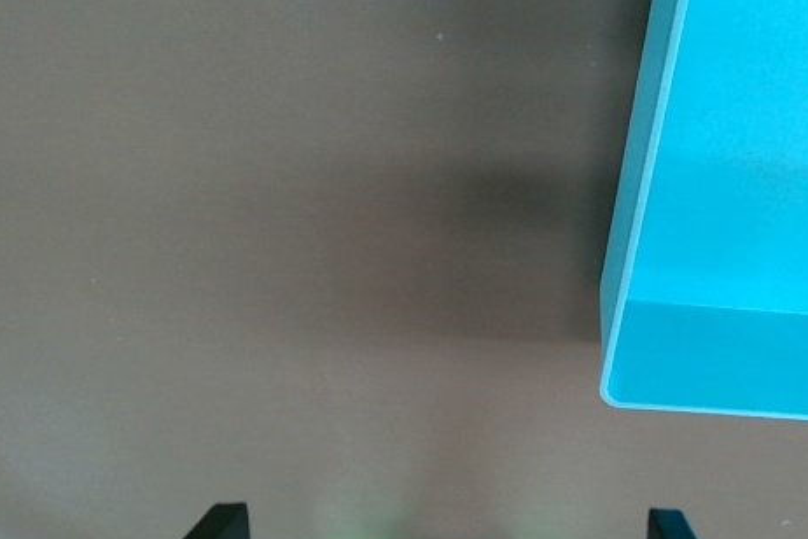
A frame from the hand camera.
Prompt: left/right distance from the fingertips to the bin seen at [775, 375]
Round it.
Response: right 18cm

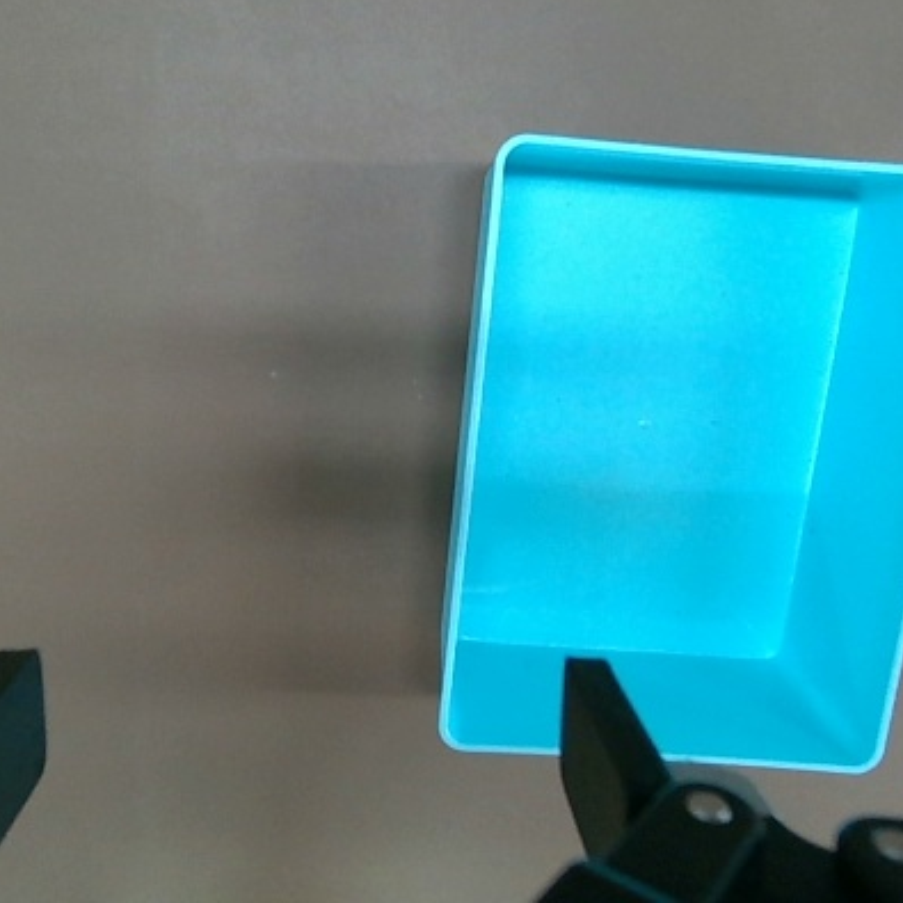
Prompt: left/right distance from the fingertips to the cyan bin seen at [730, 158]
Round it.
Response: right 18cm

